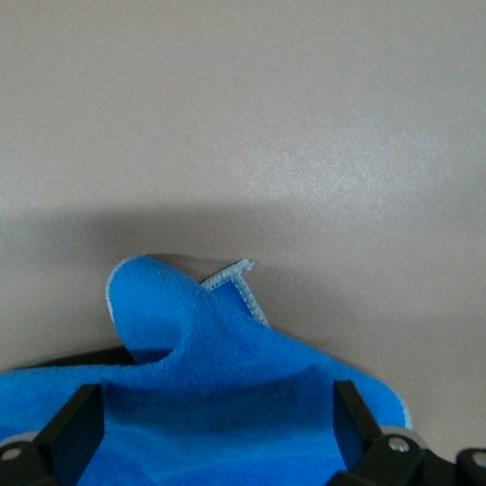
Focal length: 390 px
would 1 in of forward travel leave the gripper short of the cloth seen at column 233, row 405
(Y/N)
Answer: N.
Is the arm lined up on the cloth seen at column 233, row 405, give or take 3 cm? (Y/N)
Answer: Y.
